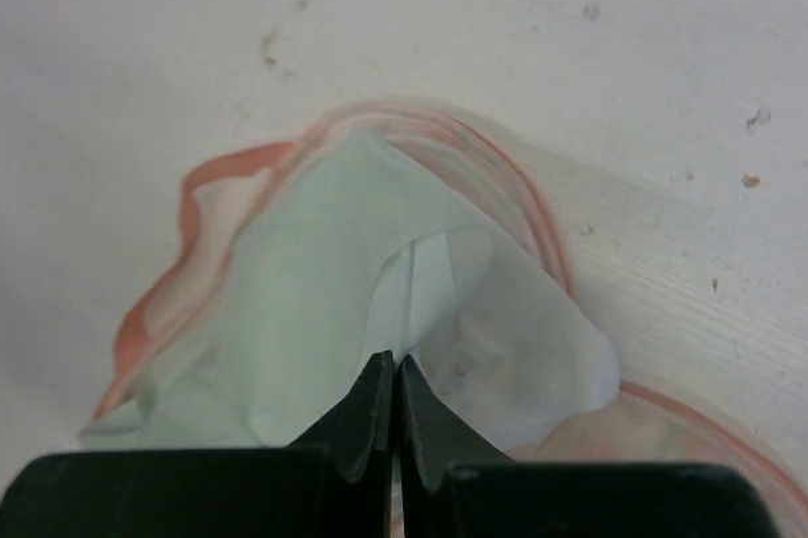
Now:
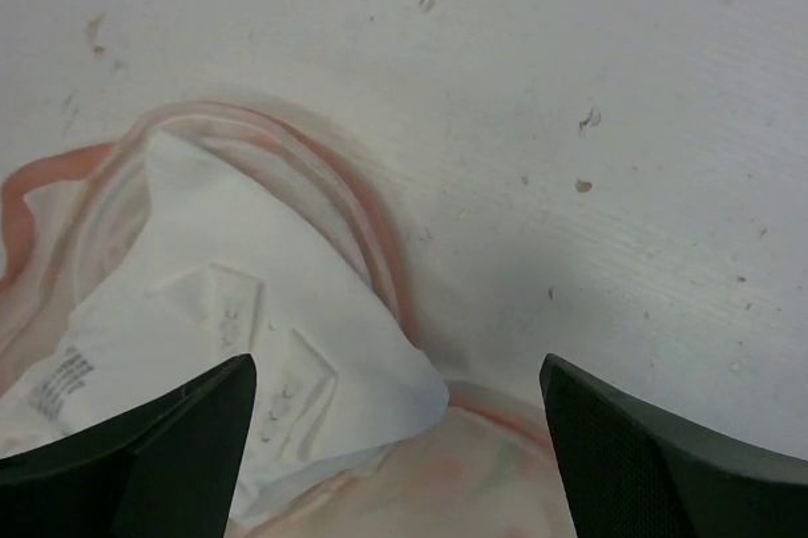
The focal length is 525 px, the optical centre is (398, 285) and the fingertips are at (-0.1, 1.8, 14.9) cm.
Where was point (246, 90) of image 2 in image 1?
[411, 95]
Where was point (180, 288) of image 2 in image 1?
[359, 274]
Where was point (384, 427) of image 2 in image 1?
[565, 402]
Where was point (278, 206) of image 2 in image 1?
[457, 197]
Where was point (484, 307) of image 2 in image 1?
[646, 297]
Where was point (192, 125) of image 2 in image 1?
[372, 123]
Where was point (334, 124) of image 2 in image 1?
[497, 124]
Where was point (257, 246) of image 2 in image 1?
[437, 234]
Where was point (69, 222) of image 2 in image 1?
[248, 212]
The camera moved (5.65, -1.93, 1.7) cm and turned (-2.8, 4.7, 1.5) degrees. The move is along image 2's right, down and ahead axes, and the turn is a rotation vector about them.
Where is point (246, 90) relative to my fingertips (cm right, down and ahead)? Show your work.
In image 1: (411, 95)
Lens distortion: small
Corrected for the turn = (411, 95) rotated by (2.8, -4.7, -1.5) degrees = (362, 65)
Parallax in x = 362 - 246 = 116 px
Pixels from centre = 362 - 398 = -36 px
Depth = (focal length * move right - pixels from centre * move ahead) / parallax = (525 * 5.65 - (-36) * 1.7) / 116 = (2966.25 - (-61.2)) / 116 = 3027.45 / 116 = 26.1 cm
Right of the camera = (x - centre x) * depth / focal length = (246 - 398) * 26.1 / 525 = -7.6 cm
Down from the camera = (y - centre y) * depth / focal length = (90 - 285) * 26.1 / 525 = -9.7 cm
From the fingertips = (right, down, depth) - fingertips = (-7.6, -9.7, 26.1) - (-0.1, 1.8, 14.9) = (-7.5, -11.5, 11.2) cm
Is that point where the fingertips would close? no
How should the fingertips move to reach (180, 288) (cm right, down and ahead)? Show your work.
In image 1: (359, 274)
Lens distortion: small
Corrected for the turn = (359, 274) rotated by (2.8, -4.7, -1.5) degrees = (315, 250)
Parallax in x = 315 - 180 = 135 px
Pixels from centre = 315 - 398 = -83 px
Depth = (focal length * move right - pixels from centre * move ahead) / parallax = (525 * 5.65 - (-83) * 1.7) / 135 = (2966.25 - (-141.1)) / 135 = 3107.35 / 135 = 23.0 cm
Right of the camera = (x - centre x) * depth / focal length = (180 - 398) * 23.0 / 525 = -9.6 cm
Down from the camera = (y - centre y) * depth / focal length = (288 - 285) * 23.0 / 525 = 0.1 cm
From the fingertips = (right, down, depth) - fingertips = (-9.6, 0.1, 23.0) - (-0.1, 1.8, 14.9) = (-9.5, -1.7, 8.1) cm
Is that point where the fingertips would close? no
